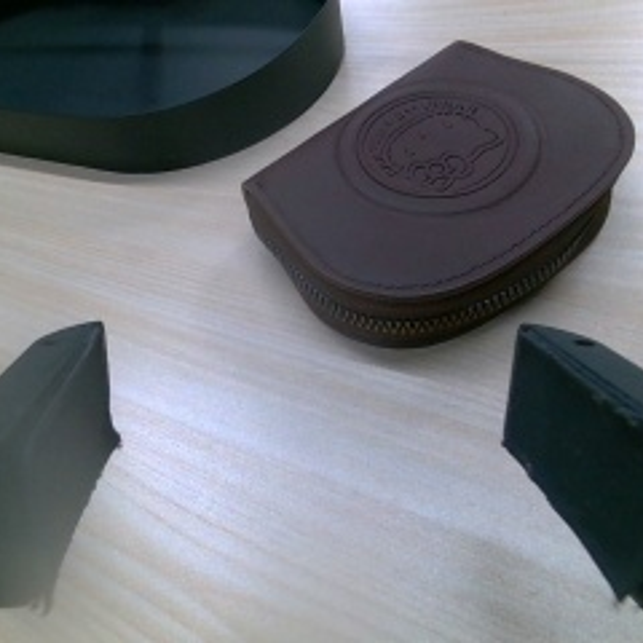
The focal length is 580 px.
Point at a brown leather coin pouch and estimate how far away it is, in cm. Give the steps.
Pixel: (432, 207)
Edge pixels: (304, 294), (602, 95)
Size in the image = √((602 - 304)² + (294 - 95)²) = 358 px
True size ≈ 10.8 cm
Depth = focal length × true size / size in the image = 580 × 10.8 / 358 = 17.5 cm
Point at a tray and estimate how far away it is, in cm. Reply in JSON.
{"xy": [124, 87], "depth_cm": 30.3}
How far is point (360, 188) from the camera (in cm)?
17.6
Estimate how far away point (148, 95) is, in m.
0.29
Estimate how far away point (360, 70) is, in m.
0.26
